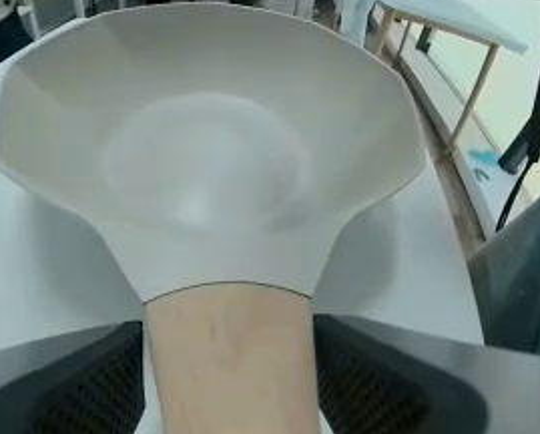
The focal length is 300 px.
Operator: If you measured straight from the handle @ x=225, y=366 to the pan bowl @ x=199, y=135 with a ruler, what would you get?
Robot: about 242 millimeters
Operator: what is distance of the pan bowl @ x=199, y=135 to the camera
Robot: about 281 millimeters
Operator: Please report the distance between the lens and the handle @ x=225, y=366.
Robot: about 78 millimeters
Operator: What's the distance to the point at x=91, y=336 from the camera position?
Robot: about 70 millimeters
